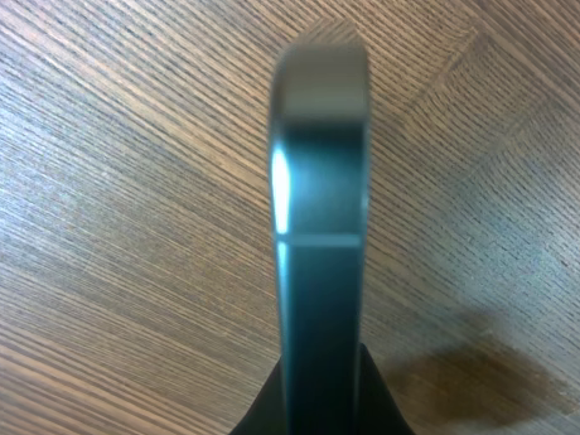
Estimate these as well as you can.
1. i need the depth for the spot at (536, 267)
Around 175mm.
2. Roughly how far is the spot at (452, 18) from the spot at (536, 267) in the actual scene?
Around 114mm.
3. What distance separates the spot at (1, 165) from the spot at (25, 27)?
Around 54mm.
